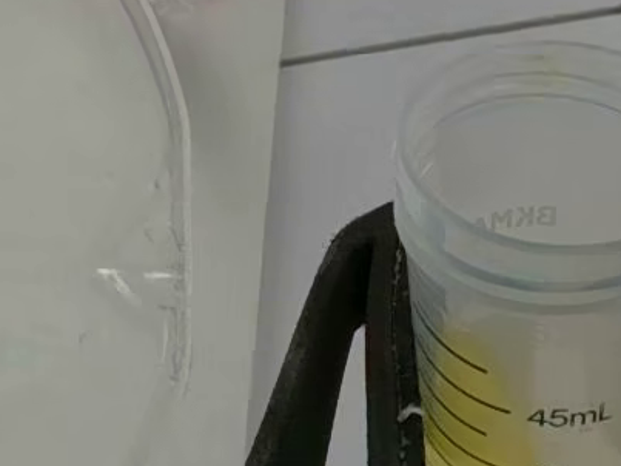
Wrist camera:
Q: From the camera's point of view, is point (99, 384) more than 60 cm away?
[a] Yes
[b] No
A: [b]
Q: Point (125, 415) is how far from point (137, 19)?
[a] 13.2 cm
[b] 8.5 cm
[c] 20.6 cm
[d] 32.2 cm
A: [a]
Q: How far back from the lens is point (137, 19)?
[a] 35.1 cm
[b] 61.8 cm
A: [a]
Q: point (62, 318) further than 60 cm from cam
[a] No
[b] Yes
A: [a]
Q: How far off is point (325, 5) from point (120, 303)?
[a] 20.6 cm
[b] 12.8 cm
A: [a]
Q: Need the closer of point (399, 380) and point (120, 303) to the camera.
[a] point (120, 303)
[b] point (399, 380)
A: [b]
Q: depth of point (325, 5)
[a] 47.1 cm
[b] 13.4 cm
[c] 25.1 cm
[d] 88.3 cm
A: [a]
